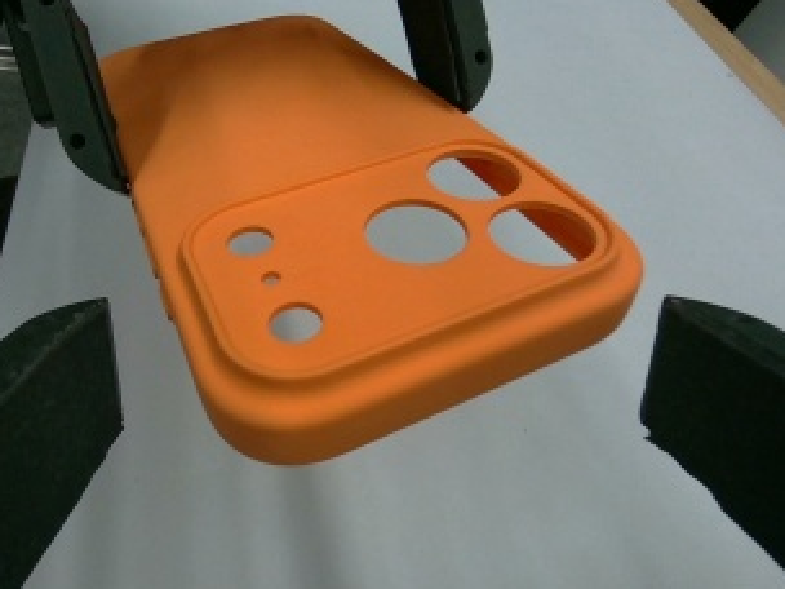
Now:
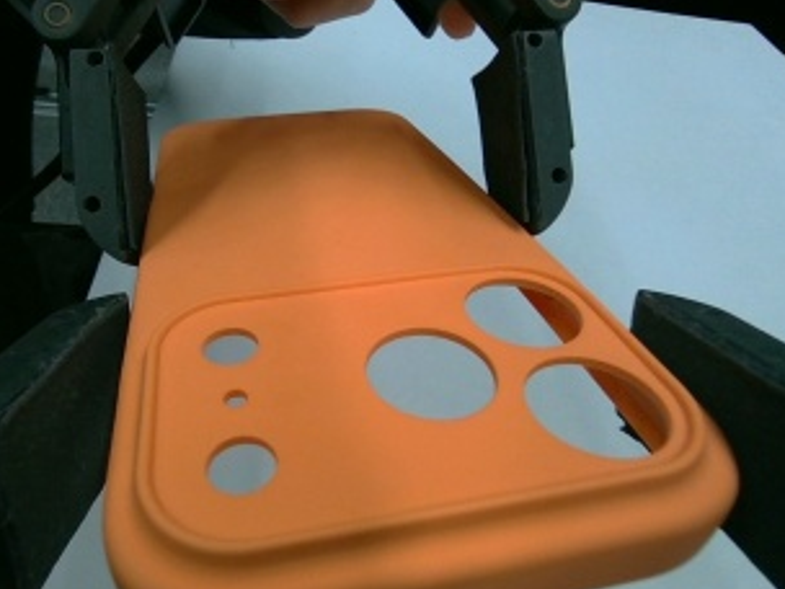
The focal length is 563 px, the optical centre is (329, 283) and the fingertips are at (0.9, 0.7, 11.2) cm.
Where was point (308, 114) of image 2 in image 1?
[225, 29]
